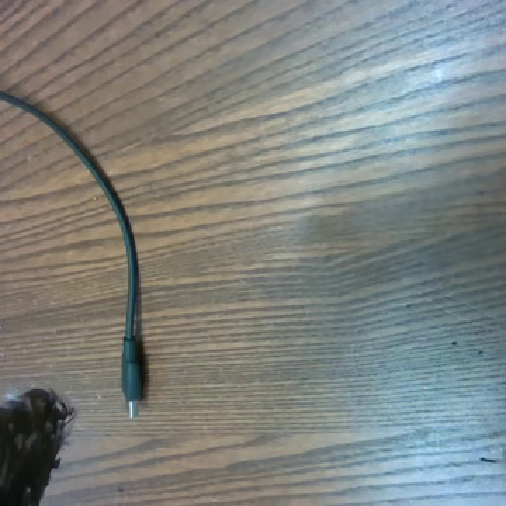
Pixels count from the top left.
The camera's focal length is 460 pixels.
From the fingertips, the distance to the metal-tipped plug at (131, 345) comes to 18.4 centimeters.
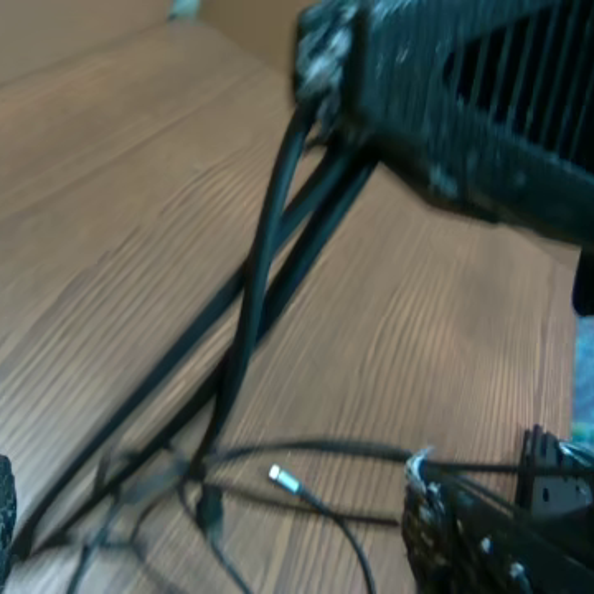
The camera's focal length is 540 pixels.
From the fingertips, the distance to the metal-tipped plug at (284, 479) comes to 40.0 centimeters.
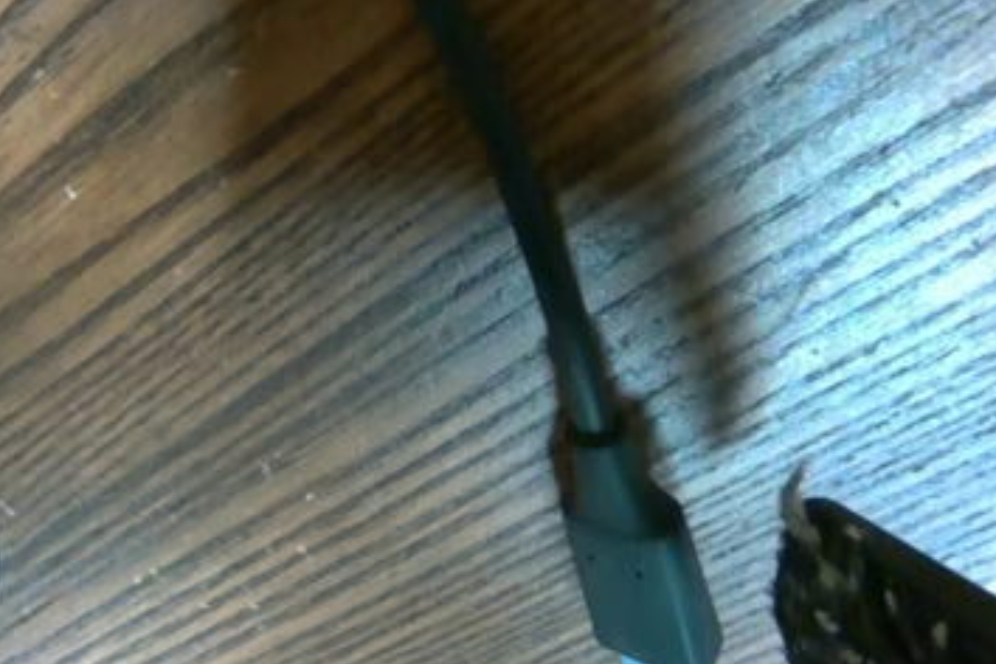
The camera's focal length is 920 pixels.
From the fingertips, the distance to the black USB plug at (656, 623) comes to 3.5 centimeters.
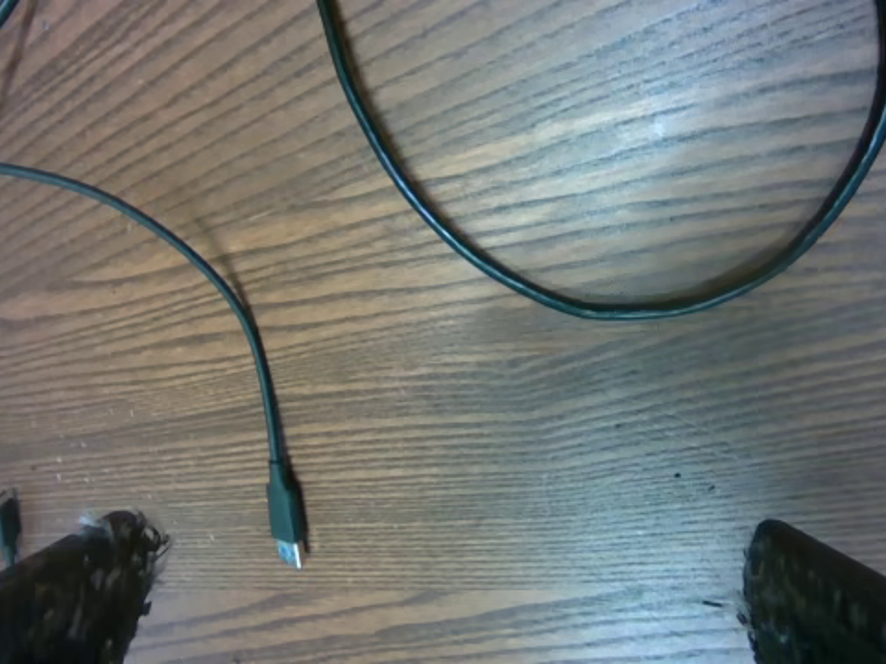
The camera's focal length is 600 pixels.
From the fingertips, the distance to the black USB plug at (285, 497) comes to 17.9 centimeters.
